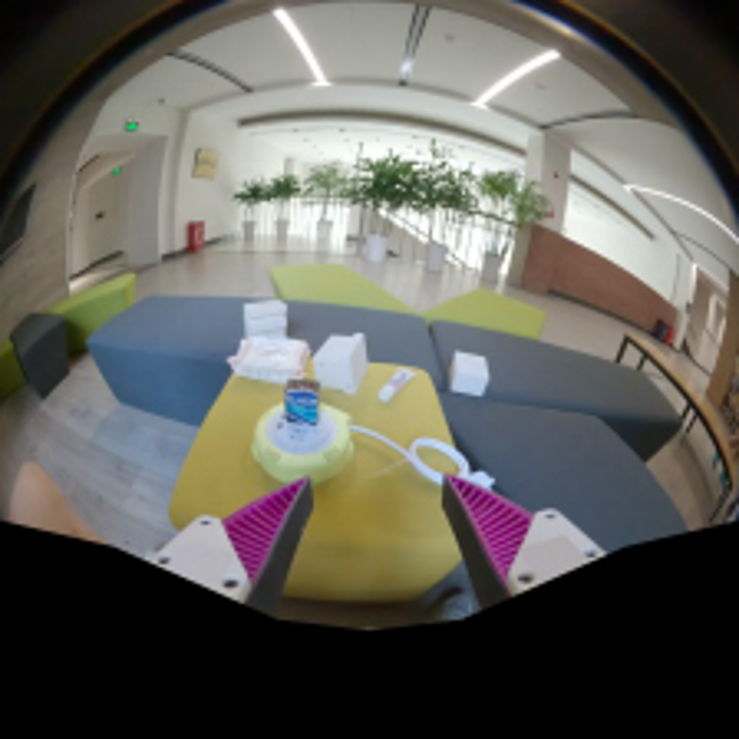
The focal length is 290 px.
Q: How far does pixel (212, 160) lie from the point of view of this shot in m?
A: Roughly 3.68 meters.
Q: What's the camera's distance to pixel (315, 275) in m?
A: Around 1.43 meters.
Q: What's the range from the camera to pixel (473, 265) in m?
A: About 4.80 meters from the camera.
